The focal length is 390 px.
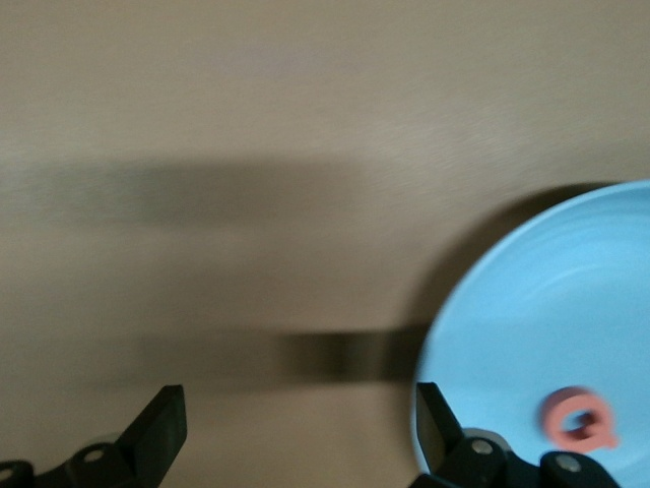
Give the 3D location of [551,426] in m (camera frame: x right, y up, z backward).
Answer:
(0.112, -0.090, -0.194)

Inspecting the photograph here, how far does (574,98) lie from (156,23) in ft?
0.624

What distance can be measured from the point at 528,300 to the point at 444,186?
70 mm

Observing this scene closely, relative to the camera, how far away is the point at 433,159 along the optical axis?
7.17 inches

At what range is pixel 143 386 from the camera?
20.1 centimetres

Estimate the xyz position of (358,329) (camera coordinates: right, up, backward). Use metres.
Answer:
(0.015, -0.042, -0.196)

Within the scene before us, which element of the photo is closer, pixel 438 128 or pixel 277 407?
pixel 438 128

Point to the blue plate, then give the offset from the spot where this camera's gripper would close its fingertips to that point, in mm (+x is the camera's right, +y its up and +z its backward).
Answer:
(548, 304), offset (119, 31, -27)

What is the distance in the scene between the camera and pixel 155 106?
177 mm

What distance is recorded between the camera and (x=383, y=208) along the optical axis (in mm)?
186

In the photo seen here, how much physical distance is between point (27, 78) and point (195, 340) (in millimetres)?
141

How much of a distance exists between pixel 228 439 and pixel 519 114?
0.711 feet

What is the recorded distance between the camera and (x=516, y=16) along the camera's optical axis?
172 mm

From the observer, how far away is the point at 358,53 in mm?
175

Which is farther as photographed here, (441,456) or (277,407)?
(277,407)

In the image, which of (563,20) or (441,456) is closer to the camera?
(441,456)

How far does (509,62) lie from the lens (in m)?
0.175

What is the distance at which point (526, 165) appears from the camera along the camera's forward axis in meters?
0.183
